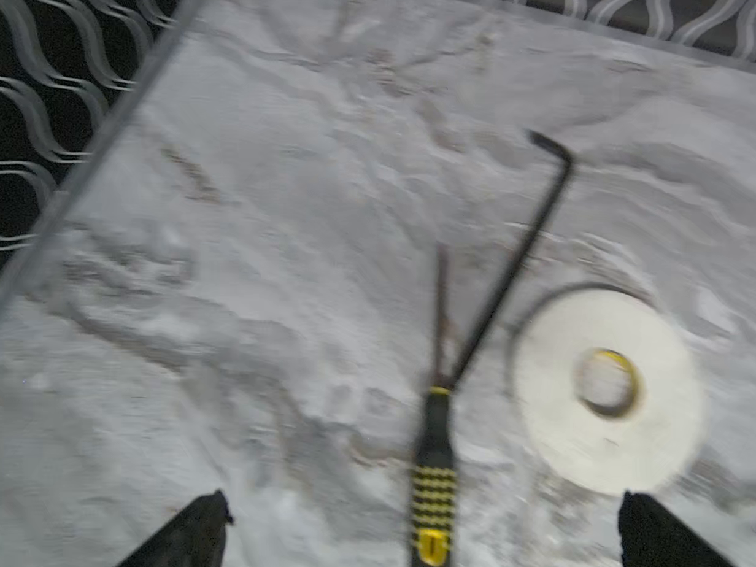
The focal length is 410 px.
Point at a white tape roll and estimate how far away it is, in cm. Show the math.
Pixel: (621, 449)
Edge pixels: (523, 418), (695, 366)
Apparent size = sqrt((695 - 523)**2 + (418 - 366)**2) = 180 px
Physical size ~ 11.7 cm
Depth = focal length * physical size / apparent size = 410 * 11.7 / 180 = 26.6 cm
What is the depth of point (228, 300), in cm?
28.4
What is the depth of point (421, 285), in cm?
28.9
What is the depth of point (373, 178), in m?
0.319
